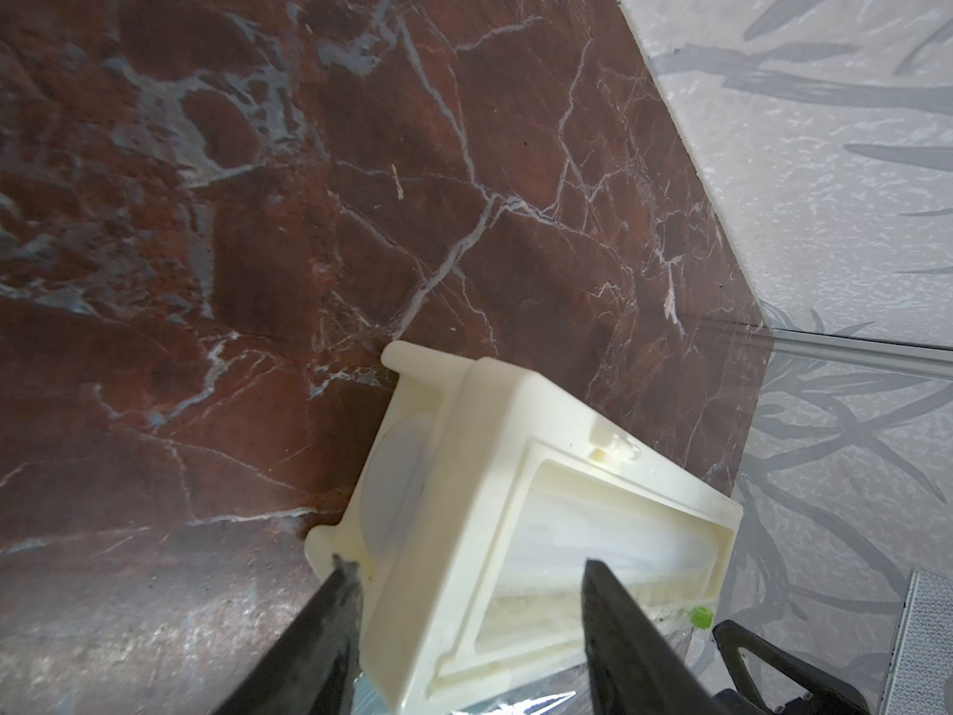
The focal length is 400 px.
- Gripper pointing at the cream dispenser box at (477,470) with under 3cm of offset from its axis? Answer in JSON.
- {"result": true}
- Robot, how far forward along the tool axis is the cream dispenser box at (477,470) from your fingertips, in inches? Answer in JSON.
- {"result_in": 0.8}
